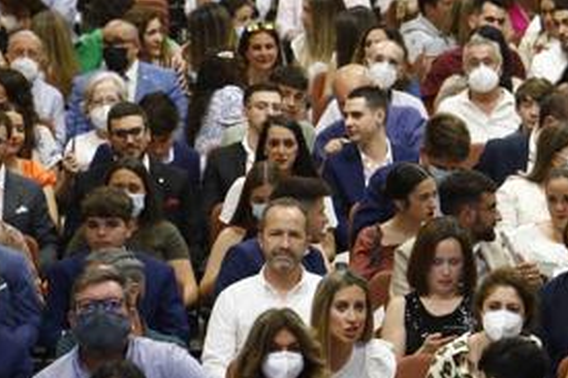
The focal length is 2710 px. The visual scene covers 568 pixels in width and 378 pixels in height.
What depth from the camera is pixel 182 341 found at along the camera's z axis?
928 centimetres

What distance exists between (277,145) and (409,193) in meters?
0.98

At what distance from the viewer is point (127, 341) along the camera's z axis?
7.96 meters

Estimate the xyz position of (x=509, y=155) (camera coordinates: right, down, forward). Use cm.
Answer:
(94, -14, 1126)

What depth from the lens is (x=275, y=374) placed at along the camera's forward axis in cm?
795

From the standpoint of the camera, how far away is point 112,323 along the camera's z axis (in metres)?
7.90

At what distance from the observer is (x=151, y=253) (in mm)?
9826

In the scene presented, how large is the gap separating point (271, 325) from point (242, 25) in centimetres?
650

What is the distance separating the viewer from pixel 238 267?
953cm

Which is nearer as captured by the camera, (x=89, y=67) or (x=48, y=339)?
(x=48, y=339)

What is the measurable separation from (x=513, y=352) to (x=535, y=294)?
3.35 ft

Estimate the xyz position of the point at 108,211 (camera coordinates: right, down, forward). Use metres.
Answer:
(-0.60, 0.08, 9.26)

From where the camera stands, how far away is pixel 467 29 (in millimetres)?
13974

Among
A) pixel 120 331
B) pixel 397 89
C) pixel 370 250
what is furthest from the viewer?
pixel 397 89

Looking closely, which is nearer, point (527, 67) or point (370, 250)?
point (370, 250)

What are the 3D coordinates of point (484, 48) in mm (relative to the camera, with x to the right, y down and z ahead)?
(906, -635, 12237)

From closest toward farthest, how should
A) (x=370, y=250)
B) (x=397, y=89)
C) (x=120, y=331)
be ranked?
(x=120, y=331)
(x=370, y=250)
(x=397, y=89)

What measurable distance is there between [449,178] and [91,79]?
299 cm

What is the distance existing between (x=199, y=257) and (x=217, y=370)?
7.27ft

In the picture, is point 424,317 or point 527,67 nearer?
point 424,317

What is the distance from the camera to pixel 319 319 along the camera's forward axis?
857 centimetres

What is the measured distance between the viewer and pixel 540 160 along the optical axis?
34.0 feet

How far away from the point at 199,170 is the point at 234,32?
2716 mm
